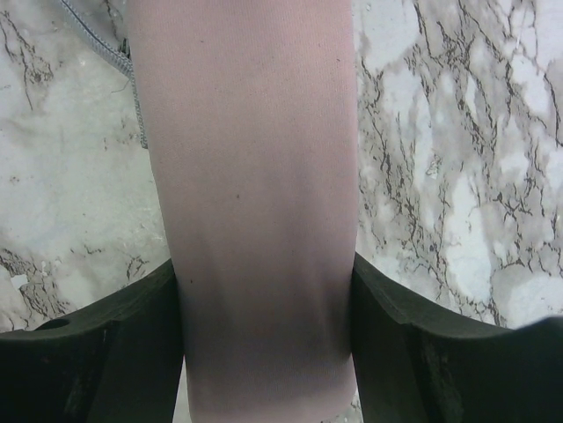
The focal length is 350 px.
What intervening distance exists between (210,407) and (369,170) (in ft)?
0.395

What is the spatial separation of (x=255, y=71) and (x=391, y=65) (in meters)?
0.087

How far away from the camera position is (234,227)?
0.104 meters

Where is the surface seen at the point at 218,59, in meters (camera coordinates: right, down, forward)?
(-0.018, -0.043, 0.096)

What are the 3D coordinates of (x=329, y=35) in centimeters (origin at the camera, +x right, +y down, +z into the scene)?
(1.3, -5.1, 9.8)

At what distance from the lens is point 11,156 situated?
0.142 m

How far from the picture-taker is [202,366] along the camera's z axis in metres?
0.116

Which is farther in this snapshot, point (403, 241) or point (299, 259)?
point (403, 241)

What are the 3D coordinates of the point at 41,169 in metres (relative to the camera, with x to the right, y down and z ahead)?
(-0.103, -0.019, 0.145)

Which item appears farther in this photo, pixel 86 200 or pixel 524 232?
pixel 524 232

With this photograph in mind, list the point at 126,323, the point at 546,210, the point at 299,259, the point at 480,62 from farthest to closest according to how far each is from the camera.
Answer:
the point at 546,210, the point at 480,62, the point at 299,259, the point at 126,323

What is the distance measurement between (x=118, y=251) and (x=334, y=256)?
0.343ft

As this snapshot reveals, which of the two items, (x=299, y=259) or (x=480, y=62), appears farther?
(x=480, y=62)

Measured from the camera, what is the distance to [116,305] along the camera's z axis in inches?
3.49

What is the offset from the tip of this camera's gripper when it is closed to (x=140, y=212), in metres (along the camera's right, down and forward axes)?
(-0.059, -0.020, 0.007)

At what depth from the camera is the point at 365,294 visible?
0.105 metres

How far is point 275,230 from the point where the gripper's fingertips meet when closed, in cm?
4.7

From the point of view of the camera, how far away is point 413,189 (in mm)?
173

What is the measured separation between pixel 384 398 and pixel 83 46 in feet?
0.535

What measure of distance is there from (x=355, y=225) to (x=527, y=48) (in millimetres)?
135

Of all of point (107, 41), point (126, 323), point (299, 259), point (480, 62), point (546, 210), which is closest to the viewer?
point (126, 323)

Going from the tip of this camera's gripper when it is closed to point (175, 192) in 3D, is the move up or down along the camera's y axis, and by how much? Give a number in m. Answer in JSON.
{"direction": "up", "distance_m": 0.026}

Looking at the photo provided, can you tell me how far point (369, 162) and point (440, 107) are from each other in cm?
4.3

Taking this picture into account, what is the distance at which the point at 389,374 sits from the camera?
8.3 centimetres

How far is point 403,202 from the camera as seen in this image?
174 mm

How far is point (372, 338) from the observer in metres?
0.098

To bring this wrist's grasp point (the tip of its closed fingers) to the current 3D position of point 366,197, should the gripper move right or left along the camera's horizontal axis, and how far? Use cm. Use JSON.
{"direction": "right", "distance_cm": 4.7}
